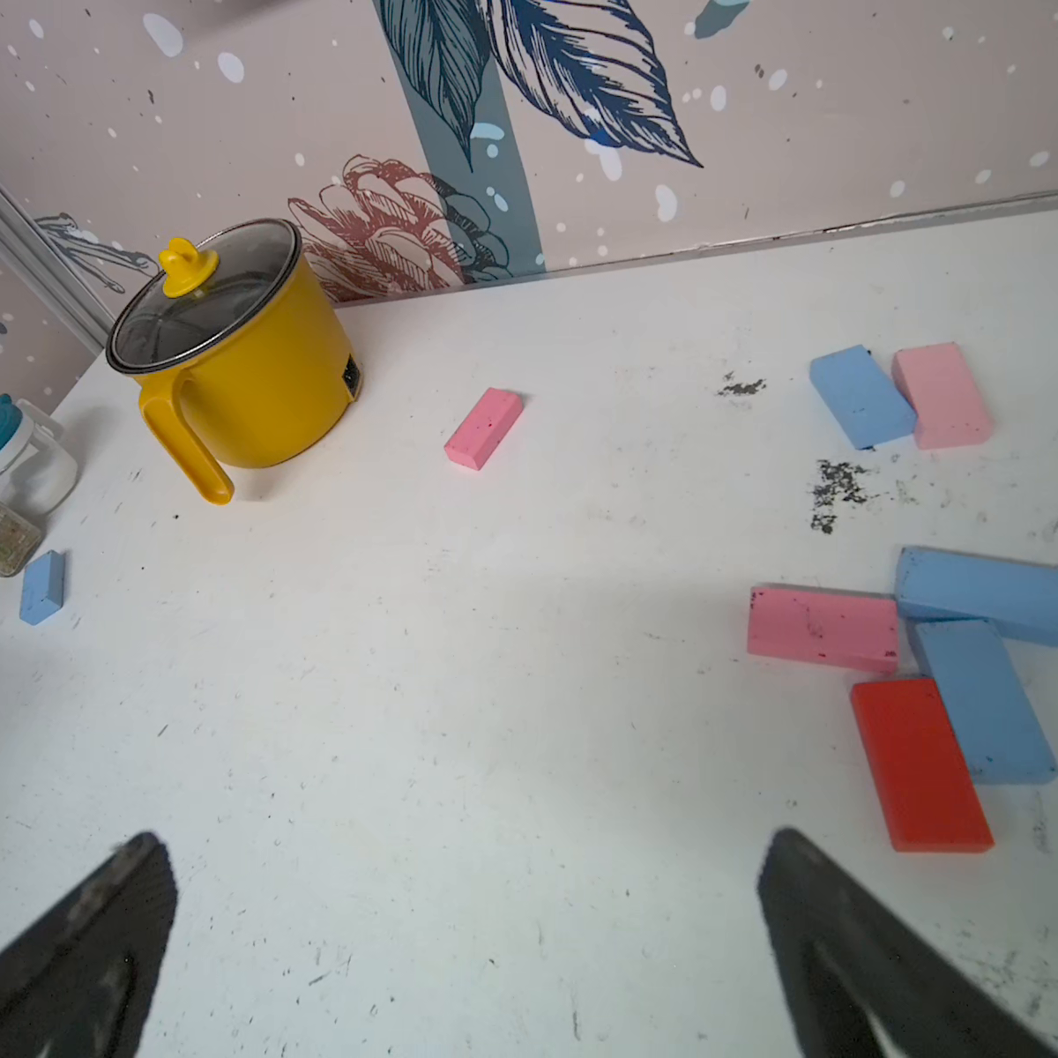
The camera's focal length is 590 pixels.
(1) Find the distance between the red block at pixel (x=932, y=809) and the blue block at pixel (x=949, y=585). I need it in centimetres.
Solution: About 9.5cm.
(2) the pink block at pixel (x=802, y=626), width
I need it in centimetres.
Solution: I'd estimate 3.2cm.
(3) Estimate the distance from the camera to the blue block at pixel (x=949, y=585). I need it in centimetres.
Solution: I'd estimate 26.8cm.
